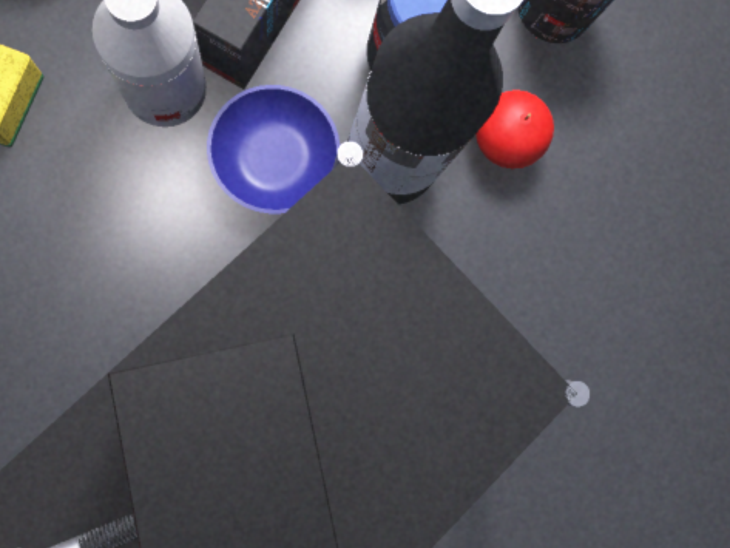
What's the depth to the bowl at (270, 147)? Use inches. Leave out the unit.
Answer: 24.8
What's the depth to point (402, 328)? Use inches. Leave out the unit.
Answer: 16.1
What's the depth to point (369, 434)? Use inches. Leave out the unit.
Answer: 15.8
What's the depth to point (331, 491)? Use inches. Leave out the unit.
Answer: 15.6
